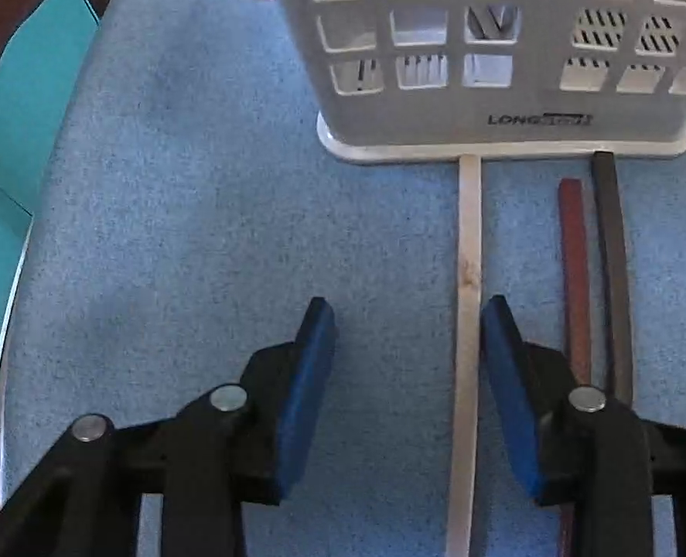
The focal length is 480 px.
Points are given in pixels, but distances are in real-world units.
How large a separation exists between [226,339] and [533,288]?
9.6 centimetres

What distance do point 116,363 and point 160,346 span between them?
0.019 m

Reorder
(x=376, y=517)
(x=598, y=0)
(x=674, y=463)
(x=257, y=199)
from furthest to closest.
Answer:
1. (x=257, y=199)
2. (x=376, y=517)
3. (x=598, y=0)
4. (x=674, y=463)

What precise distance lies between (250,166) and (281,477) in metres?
0.117

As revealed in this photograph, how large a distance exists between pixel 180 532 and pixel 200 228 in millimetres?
117

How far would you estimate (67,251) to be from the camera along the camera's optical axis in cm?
16.5

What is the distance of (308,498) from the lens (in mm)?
132

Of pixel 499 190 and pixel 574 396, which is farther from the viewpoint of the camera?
pixel 499 190

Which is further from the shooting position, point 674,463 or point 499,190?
point 499,190

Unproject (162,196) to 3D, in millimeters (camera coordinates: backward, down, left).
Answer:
(-168, -28, 68)

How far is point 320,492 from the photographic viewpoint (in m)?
0.132

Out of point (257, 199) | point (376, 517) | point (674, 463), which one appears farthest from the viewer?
point (257, 199)

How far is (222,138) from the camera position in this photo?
17.2cm

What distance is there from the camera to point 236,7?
0.191 metres

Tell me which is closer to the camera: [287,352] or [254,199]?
[287,352]

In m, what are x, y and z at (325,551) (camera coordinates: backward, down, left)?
(-0.126, 0.082, 0.008)

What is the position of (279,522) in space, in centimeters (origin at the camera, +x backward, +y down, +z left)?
(-13.1, 7.4, 2.1)

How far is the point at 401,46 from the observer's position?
116 millimetres

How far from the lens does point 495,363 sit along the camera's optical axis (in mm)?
112

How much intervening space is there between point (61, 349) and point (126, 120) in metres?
0.096

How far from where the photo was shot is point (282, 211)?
0.524 ft

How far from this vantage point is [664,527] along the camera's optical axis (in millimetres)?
103

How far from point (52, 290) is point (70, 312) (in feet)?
0.043
